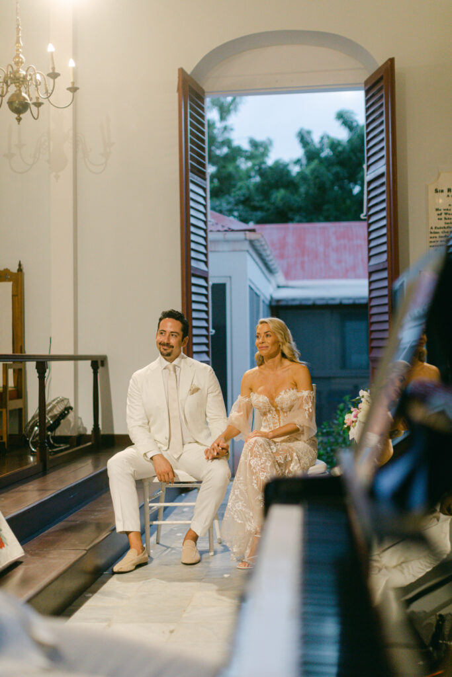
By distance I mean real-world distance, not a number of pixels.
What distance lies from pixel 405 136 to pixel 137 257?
2270mm

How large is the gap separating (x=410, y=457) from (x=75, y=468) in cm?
390

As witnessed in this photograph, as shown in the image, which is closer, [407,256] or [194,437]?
[194,437]

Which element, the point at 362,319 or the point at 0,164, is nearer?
the point at 0,164

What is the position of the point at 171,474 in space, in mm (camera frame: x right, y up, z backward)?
(-284, -711, -3340)

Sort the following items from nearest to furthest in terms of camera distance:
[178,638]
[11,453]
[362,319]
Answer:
[178,638]
[11,453]
[362,319]

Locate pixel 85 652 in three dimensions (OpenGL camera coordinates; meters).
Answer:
(-0.12, -0.26, -0.53)

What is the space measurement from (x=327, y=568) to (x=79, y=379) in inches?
185

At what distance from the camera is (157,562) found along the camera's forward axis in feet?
10.9

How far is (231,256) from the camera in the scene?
22.9ft

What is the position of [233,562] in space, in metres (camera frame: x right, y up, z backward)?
(0.04, -1.16, -3.32)

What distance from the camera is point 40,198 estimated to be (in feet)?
17.0

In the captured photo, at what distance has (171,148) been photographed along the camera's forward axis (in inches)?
200

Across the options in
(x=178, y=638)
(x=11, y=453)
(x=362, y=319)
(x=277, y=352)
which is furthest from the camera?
(x=362, y=319)

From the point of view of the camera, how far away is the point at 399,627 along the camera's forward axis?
527 mm

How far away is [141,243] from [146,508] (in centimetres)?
238

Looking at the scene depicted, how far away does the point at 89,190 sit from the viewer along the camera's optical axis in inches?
203

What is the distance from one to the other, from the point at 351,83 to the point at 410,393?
202 inches

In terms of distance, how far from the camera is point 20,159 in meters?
5.19

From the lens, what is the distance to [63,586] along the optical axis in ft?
8.76

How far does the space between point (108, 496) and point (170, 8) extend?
12.3 ft

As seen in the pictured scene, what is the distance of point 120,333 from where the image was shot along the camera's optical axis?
5.14 metres
